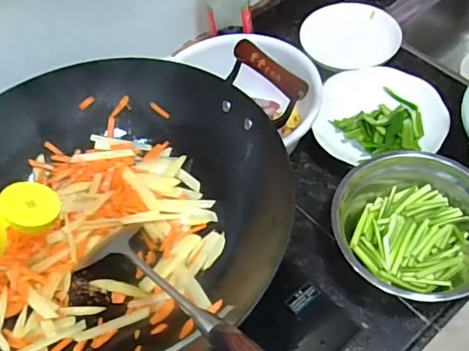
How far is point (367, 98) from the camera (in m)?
0.72
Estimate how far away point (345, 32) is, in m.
0.83
